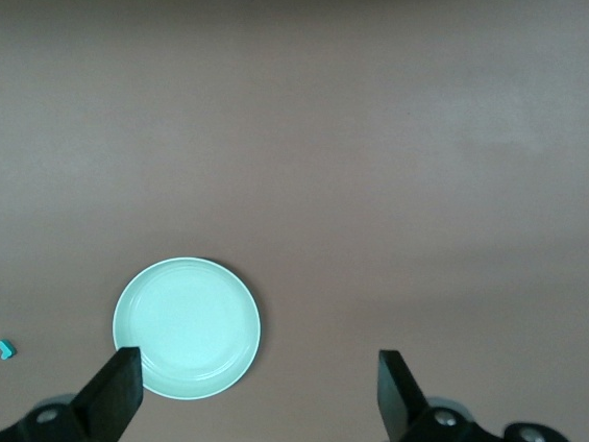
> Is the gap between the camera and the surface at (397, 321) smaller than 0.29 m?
No.
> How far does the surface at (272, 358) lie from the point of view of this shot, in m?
0.581 m.
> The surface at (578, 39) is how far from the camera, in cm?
56.3 cm.
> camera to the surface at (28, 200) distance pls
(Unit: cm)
54.6 cm.
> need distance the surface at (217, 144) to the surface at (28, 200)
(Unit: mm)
271 mm.
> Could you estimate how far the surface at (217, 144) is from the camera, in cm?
55.2 cm.
